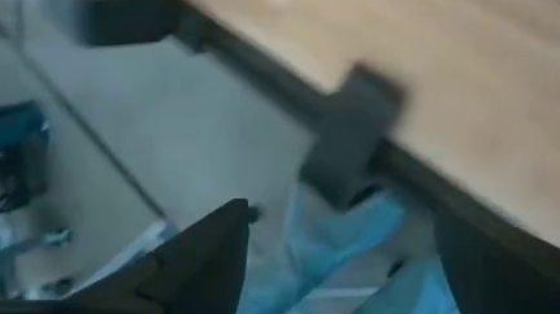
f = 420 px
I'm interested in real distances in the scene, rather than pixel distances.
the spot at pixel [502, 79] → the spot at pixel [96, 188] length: 2.8 m
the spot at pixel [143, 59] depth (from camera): 1.9 m
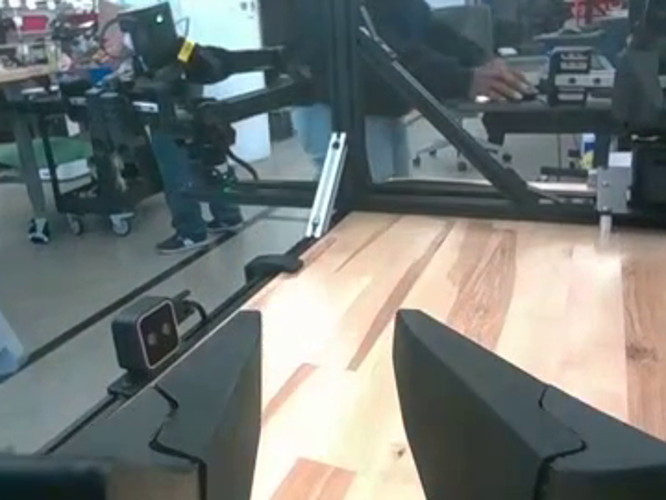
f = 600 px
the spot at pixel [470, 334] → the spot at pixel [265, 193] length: 0.5 m
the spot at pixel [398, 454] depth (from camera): 0.4 m
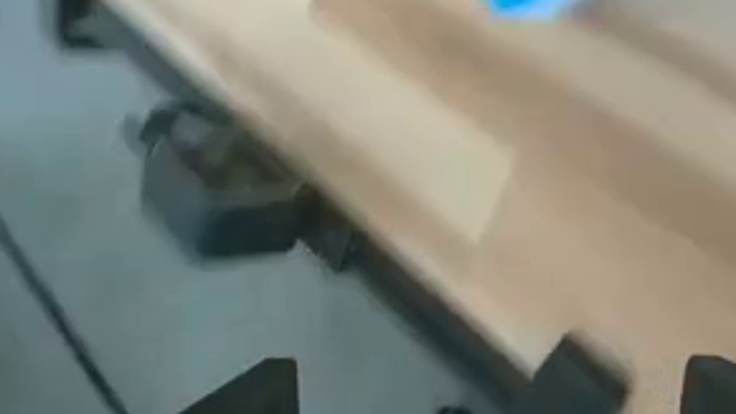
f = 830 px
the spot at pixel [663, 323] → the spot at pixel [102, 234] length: 2.3 m
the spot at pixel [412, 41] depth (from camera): 0.3 m
